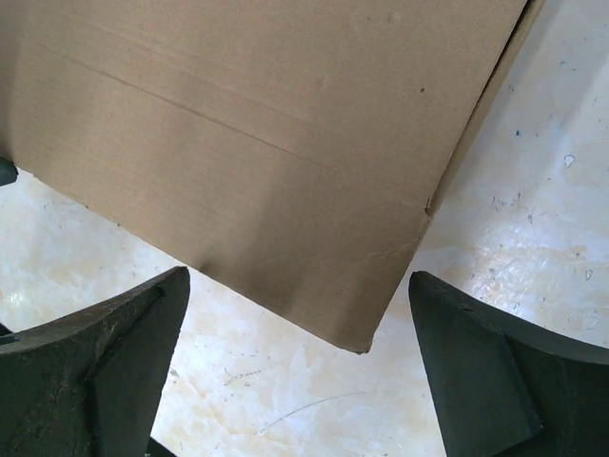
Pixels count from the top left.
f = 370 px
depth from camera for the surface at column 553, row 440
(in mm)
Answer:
69 mm
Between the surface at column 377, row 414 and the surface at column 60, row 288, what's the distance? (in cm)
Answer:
26.1 cm
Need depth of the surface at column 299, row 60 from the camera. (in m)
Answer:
0.139 m
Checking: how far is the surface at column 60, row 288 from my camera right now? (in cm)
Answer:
29.8 cm
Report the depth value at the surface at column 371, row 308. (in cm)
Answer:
13.8 cm
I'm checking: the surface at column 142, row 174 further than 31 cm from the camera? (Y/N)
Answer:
N
